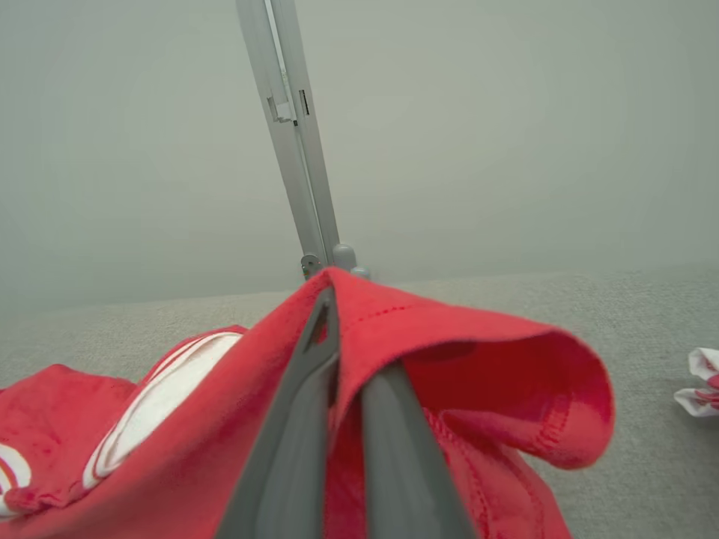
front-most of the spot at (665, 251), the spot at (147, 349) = spot at (147, 349)
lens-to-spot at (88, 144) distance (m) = 0.578
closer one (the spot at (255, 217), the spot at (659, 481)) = spot at (659, 481)
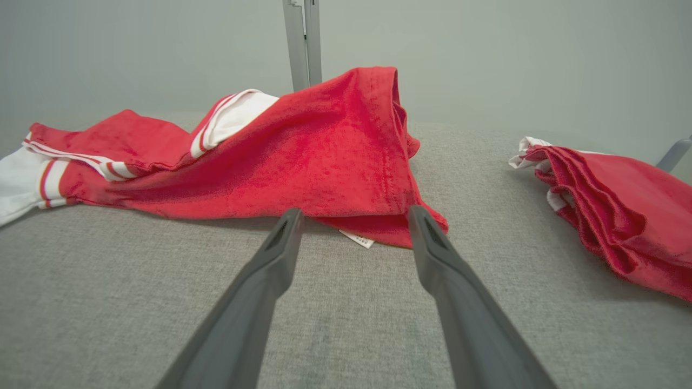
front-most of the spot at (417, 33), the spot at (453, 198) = spot at (453, 198)
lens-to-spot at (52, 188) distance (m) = 0.202
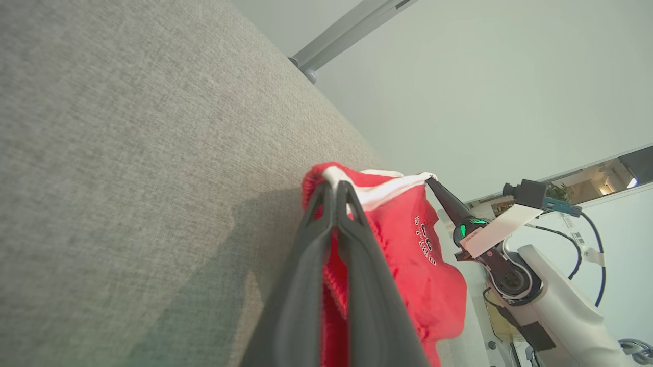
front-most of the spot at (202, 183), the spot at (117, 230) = spot at (117, 230)
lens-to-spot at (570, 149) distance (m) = 0.788
